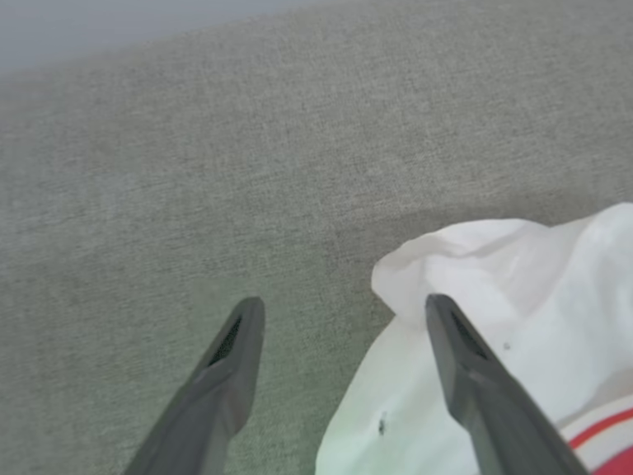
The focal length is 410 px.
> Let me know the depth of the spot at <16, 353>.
18.5 centimetres
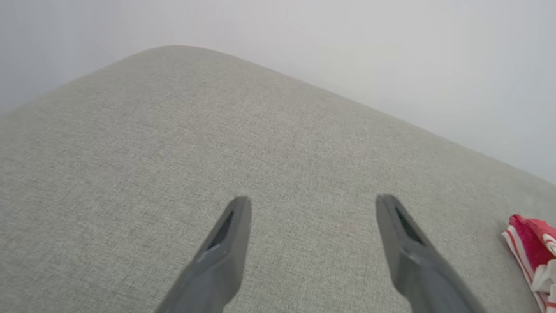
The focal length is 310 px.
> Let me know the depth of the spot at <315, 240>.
24.0 centimetres
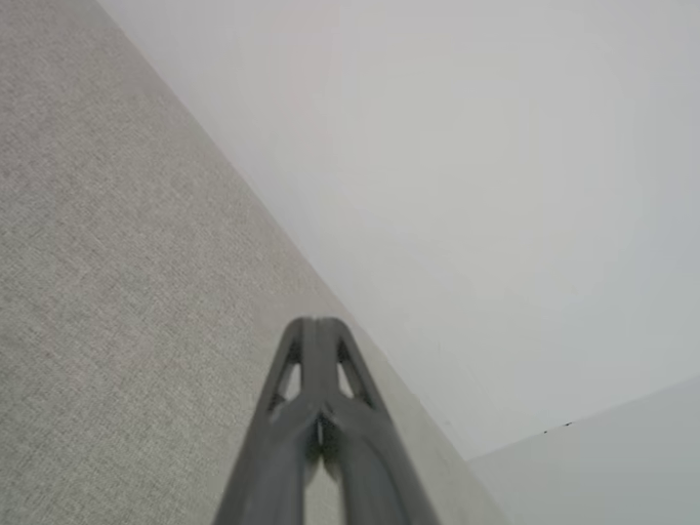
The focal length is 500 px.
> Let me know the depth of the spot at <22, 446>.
16.7 centimetres
